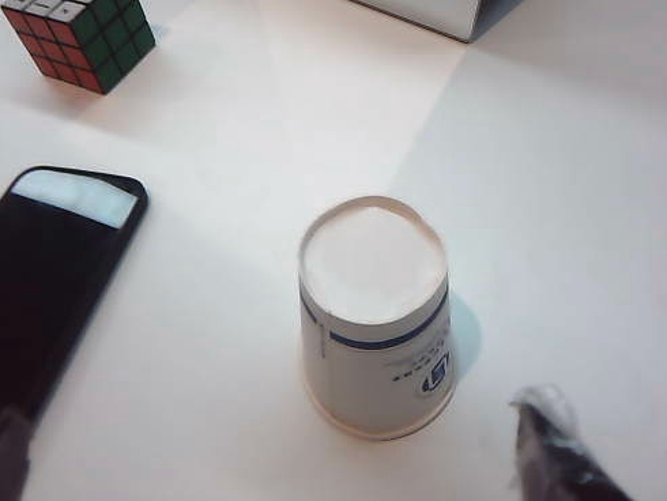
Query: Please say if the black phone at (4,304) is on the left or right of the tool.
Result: left
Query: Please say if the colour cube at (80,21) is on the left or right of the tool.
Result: left
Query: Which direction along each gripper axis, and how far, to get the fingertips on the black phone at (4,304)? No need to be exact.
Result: left by 15 centimetres / down by 13 centimetres / forward by 16 centimetres
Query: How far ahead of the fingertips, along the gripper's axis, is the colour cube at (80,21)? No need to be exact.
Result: 30 centimetres
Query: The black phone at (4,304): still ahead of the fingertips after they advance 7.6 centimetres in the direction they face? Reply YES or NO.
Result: YES
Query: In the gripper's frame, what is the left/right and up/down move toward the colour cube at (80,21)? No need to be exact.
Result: left by 15 centimetres / down by 3 centimetres
